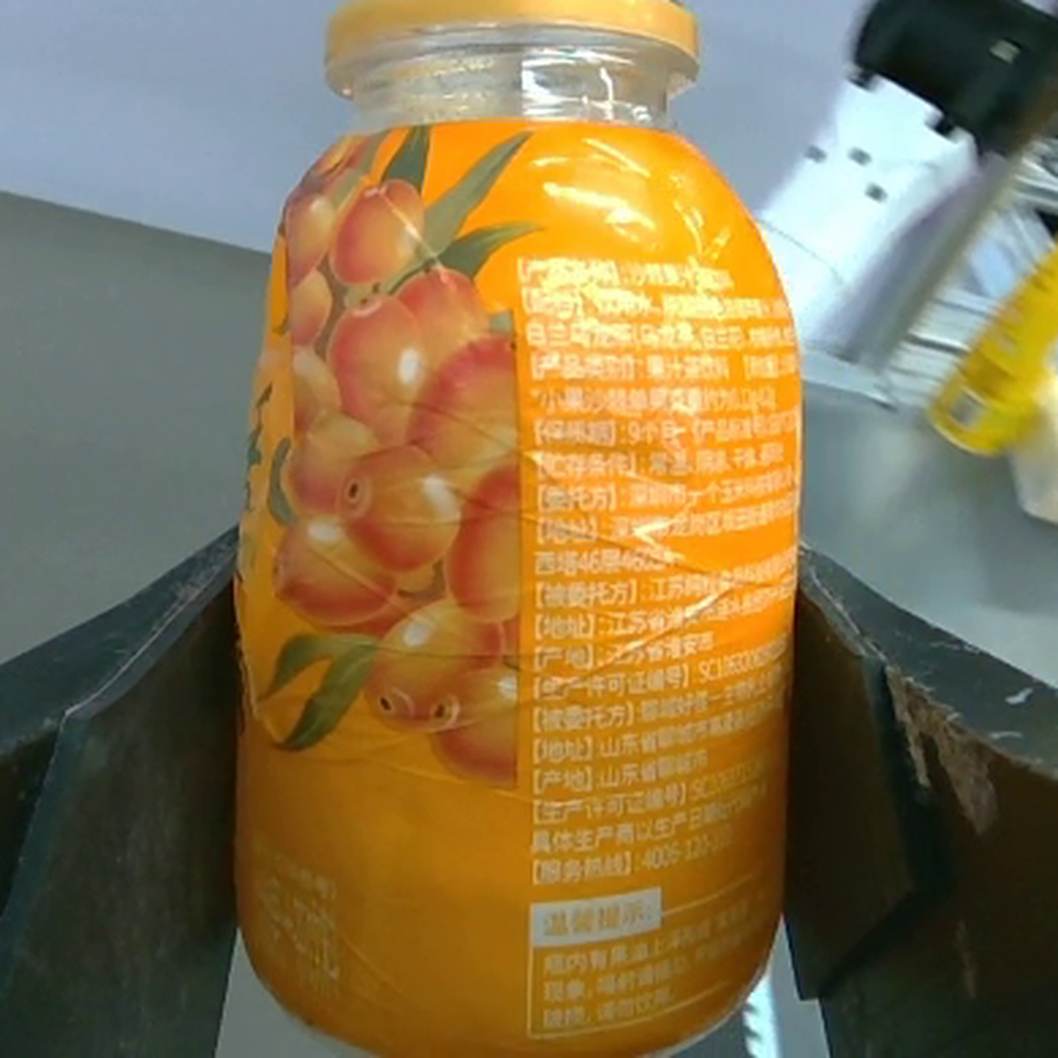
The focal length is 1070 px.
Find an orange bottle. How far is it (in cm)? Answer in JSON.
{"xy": [518, 575], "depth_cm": 9.0}
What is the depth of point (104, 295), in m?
0.723
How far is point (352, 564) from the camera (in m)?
0.094
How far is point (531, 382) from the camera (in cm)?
9.0
